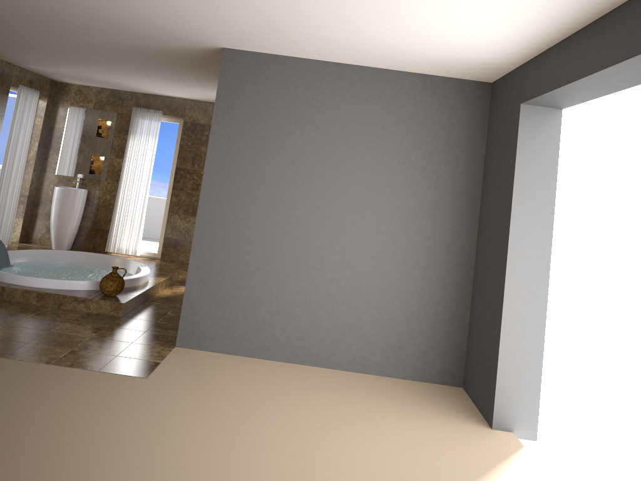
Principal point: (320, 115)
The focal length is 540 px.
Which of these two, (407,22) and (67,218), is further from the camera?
(67,218)

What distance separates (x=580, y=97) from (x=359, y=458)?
2.49 meters

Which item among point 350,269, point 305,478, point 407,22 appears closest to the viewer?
point 305,478

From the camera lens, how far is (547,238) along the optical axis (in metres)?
3.74

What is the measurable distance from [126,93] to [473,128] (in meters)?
5.88

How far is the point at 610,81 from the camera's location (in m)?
2.94

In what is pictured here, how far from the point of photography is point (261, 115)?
181 inches

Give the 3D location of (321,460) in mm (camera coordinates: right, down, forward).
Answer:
(5, 1830, 2875)

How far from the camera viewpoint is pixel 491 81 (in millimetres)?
4611

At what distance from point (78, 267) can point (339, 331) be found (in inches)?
145

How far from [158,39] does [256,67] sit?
90cm

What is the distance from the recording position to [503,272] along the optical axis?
148 inches

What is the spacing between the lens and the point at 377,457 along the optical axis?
9.82 ft

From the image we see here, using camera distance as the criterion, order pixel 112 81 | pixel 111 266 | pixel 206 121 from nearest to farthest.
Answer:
pixel 111 266
pixel 112 81
pixel 206 121

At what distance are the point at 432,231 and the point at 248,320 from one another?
1.67m

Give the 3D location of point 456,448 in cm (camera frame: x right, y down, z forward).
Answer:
(81, 199, 323)

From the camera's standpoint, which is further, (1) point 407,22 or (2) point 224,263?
(2) point 224,263

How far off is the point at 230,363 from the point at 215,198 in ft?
4.20

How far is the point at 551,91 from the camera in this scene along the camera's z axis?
3.36 meters

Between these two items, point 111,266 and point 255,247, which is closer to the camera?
point 255,247

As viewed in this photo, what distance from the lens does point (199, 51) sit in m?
4.96

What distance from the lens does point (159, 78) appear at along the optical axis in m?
6.87

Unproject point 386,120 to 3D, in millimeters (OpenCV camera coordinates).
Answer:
(562, 39, 4603)
